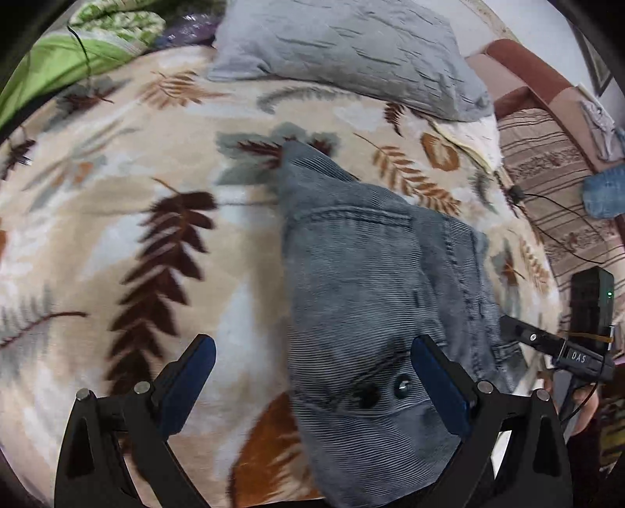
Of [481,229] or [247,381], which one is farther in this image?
[481,229]

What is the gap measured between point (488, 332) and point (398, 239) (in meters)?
0.113

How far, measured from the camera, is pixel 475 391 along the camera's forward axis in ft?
0.200

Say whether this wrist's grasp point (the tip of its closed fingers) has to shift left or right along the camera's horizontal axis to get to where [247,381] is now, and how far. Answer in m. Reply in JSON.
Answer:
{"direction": "left", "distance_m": 0.039}

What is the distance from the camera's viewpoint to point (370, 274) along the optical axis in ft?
0.433

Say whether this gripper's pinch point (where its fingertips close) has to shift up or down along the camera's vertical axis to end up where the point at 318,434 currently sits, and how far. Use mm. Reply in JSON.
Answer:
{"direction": "down", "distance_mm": 49}

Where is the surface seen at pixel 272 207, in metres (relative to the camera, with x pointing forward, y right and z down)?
(0.194, -0.033, -0.051)

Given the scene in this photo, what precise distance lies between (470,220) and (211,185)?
345 millimetres

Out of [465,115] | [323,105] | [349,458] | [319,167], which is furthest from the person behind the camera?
[465,115]

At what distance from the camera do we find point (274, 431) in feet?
0.409

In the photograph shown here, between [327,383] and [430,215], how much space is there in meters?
0.147

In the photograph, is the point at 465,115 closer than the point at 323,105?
No

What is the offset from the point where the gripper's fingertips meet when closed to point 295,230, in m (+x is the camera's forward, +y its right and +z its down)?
(0.005, -0.009, -0.056)

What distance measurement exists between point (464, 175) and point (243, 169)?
0.423 m

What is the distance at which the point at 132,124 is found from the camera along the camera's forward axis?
7.29 inches

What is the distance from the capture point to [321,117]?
0.974 feet

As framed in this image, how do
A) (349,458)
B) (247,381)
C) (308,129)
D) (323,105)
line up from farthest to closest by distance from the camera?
(323,105), (308,129), (247,381), (349,458)

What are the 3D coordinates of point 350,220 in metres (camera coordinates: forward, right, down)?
(0.140, 0.024, -0.029)

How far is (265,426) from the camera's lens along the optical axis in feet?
0.408

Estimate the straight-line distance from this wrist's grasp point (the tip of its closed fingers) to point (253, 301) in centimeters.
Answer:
4.8

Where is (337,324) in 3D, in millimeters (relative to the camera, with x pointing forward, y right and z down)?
(117, 13, 28)

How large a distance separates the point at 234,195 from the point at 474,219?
1.088 feet

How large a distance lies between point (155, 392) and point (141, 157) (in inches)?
8.54

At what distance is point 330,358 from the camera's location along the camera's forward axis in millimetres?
111

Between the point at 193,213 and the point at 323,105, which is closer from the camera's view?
the point at 193,213

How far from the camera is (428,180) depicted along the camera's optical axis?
30.9cm

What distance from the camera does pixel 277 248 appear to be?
0.179 meters
